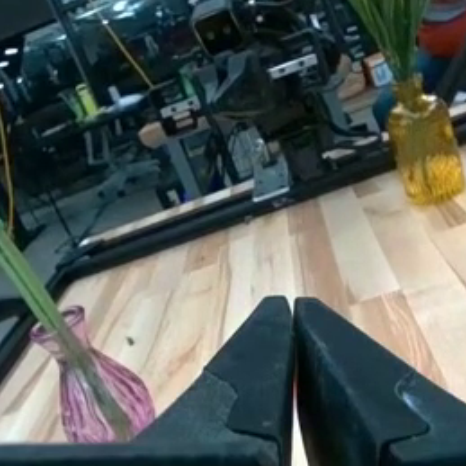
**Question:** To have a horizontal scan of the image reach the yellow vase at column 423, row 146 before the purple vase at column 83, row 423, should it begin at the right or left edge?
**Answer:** Right.

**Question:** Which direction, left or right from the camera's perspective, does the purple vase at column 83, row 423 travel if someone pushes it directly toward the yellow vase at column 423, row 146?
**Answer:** Right.

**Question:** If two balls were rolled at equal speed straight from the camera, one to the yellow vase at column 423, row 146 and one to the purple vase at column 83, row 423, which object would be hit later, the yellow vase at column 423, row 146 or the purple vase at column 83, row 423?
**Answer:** The yellow vase.

